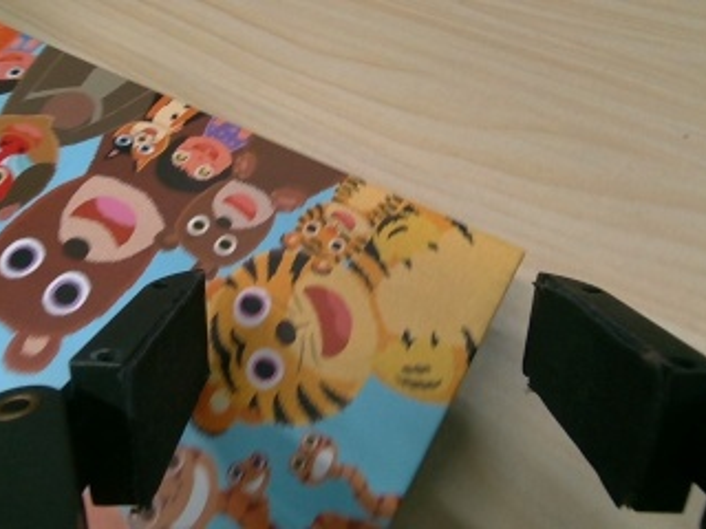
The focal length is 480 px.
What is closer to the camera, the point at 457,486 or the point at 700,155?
the point at 457,486

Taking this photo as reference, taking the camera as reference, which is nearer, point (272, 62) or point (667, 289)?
point (667, 289)

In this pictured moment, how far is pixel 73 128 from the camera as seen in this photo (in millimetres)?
138

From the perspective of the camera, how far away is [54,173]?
0.130m

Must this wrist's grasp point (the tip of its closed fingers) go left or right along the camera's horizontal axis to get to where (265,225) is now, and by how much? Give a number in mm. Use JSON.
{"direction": "left", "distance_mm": 23}

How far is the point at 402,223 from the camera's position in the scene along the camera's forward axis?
0.396 feet

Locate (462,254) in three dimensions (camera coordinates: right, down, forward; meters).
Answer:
(0.026, -0.002, 0.116)

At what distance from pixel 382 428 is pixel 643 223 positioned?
110 mm

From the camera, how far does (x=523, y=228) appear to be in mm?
153

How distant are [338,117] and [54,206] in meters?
0.101

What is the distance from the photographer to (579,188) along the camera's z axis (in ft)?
0.524

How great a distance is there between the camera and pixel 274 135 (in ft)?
0.578

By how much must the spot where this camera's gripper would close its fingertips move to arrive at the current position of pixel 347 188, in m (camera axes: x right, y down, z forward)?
(-0.002, -0.026, 0.014)

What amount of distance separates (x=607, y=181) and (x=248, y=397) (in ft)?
0.435

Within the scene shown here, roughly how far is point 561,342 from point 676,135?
12.5 cm

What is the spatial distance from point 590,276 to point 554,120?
62 mm

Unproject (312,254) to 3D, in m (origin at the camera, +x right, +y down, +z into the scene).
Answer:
(-0.010, -0.002, 0.116)

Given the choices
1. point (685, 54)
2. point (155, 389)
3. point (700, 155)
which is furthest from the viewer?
point (685, 54)

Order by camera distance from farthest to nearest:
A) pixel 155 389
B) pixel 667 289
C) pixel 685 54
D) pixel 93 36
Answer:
pixel 93 36 → pixel 685 54 → pixel 667 289 → pixel 155 389

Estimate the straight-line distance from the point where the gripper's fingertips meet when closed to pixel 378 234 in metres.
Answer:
0.016

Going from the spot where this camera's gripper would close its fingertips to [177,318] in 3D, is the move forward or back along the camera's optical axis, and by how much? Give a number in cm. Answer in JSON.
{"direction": "back", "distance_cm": 4.6}

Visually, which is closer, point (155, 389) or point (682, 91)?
point (155, 389)

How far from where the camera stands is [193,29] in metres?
0.209

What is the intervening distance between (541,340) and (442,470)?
0.049 meters

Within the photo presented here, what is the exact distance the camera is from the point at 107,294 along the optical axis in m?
0.111

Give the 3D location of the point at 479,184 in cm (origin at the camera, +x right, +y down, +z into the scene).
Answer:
(4.2, -2.7, 16.2)

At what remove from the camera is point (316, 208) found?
12.3 cm
